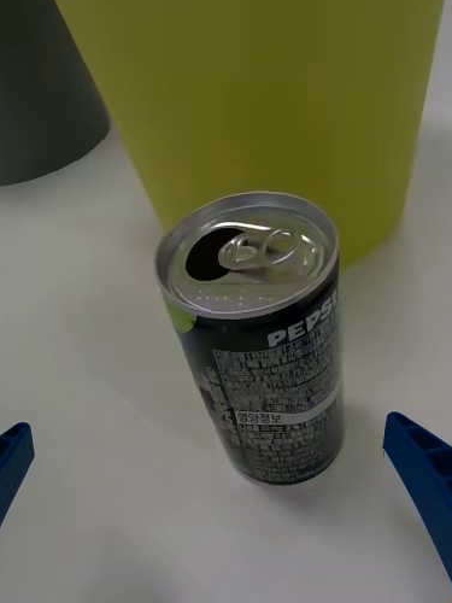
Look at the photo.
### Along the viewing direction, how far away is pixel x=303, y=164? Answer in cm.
About 20.4 cm.

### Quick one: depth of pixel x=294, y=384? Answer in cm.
About 14.1 cm.

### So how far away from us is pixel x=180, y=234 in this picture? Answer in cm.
About 14.3 cm.

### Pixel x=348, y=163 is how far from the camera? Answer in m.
About 0.211 m.

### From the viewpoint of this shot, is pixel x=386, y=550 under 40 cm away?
Yes.

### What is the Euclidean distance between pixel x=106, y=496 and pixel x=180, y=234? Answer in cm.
About 11.8 cm.

